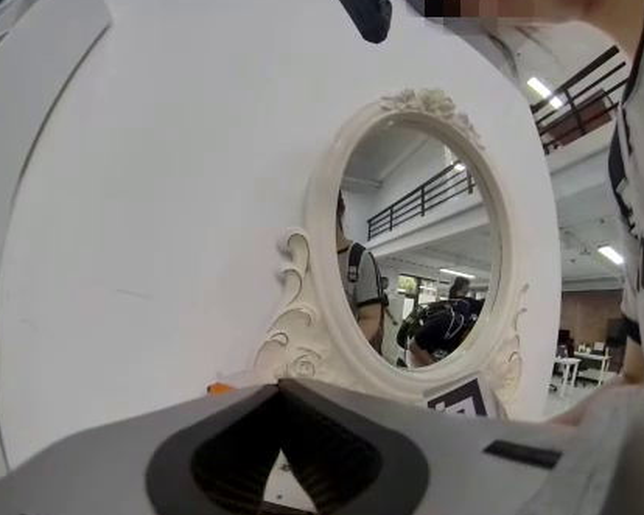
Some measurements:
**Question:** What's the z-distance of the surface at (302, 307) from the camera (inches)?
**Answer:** It's about 15.5 in away.

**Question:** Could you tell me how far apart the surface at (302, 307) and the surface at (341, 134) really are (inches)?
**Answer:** I'd say 12.9 in.

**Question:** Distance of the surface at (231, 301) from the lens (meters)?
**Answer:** Looks like 0.370 m.

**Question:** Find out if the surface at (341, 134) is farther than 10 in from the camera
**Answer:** Yes.

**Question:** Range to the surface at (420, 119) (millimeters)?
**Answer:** I'd estimate 526 mm.

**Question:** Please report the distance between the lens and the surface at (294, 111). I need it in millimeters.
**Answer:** Around 441 mm.

